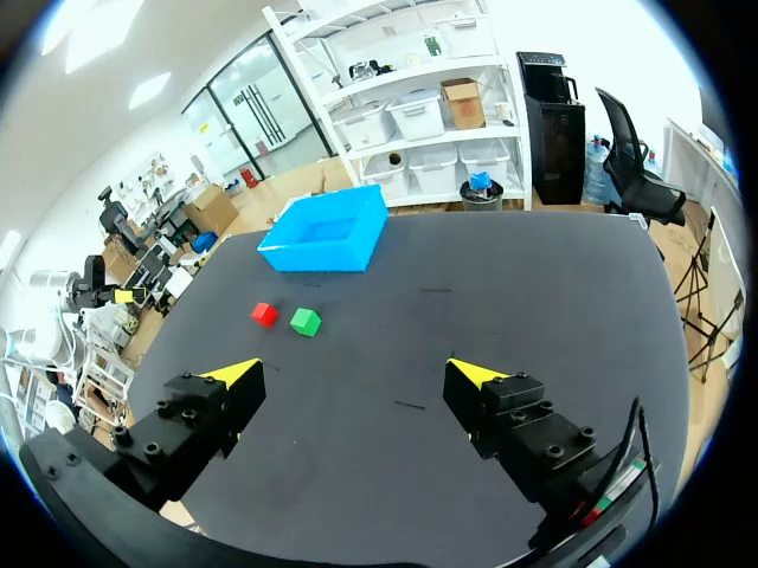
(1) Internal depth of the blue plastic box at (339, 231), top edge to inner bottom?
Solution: 2.8 in
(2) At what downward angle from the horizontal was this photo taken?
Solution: 45 degrees
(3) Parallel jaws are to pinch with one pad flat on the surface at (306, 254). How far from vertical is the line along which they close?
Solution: 89 degrees
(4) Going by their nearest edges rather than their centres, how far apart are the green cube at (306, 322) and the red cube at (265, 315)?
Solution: 2.7 in
